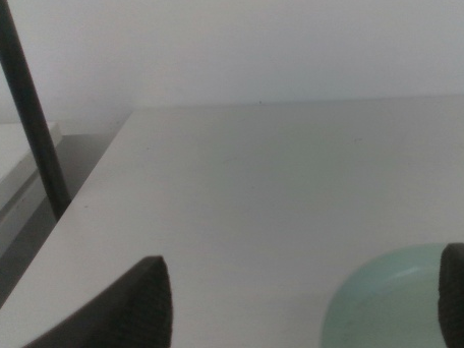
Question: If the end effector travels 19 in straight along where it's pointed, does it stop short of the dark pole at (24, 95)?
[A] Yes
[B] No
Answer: B

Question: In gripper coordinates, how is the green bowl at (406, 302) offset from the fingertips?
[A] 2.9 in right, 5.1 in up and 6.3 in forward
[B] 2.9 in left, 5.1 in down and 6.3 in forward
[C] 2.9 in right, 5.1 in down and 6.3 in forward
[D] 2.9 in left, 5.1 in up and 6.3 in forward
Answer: C

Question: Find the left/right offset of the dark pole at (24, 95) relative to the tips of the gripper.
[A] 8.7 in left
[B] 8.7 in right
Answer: A

